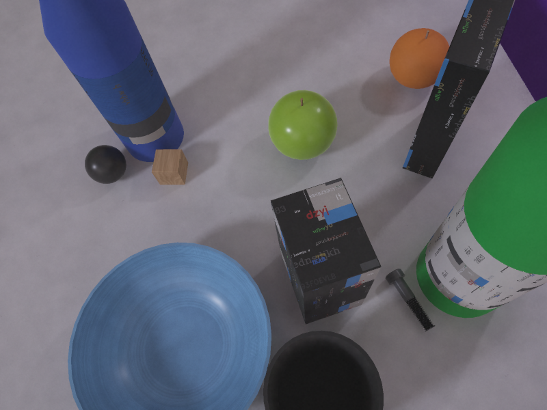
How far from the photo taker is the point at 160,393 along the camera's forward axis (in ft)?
1.34

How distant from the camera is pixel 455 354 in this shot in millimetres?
407

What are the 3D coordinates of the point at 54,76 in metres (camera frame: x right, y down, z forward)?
(-0.313, -0.184, 0.605)

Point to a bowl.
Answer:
(171, 334)

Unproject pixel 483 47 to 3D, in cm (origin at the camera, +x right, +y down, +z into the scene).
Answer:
(16.9, -12.7, 34.1)

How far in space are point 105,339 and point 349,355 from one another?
0.773 feet

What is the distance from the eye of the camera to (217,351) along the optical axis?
1.385 feet

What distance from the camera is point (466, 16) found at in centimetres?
35.7

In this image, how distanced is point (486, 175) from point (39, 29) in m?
0.67

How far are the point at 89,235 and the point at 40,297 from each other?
83 mm

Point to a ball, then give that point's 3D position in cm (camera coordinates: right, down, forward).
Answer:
(105, 164), at (-19.2, -4.6, 48.4)

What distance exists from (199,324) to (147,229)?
130 mm

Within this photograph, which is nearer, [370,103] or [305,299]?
[305,299]

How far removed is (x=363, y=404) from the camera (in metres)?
0.38

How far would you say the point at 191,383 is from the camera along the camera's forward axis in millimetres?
412

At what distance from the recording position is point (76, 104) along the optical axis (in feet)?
1.90

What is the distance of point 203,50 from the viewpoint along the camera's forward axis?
0.60m

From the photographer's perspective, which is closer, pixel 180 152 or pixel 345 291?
pixel 345 291

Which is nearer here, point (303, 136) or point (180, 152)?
point (303, 136)

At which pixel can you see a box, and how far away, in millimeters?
[325, 249], 321 millimeters
